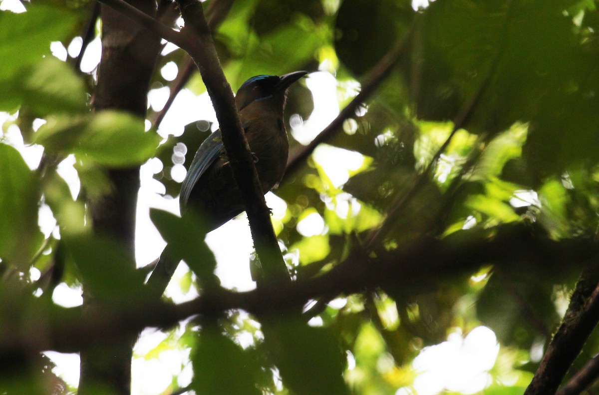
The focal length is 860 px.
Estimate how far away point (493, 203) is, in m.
0.825
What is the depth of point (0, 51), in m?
0.768
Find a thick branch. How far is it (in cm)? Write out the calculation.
Pixel: (314, 287)
Endpoints: (0, 342), (591, 241)
Size in pixels = √((591 − 0)² + (342 − 241)²) = 600 px
Physical size ≈ 42.1 cm
Depth = focal length × physical size / size in pixels = 860 × 42.1 / 600 = 60.3 cm
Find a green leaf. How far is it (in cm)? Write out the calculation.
Pixel: (100, 138)
Endpoints: (36, 133), (157, 143)
Size in pixels = √((157 − 36)² + (143 − 133)²) = 121 px
Physical size ≈ 11.3 cm
Depth = focal length × physical size / size in pixels = 860 × 11.3 / 121 = 80.3 cm
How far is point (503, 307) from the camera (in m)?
0.988
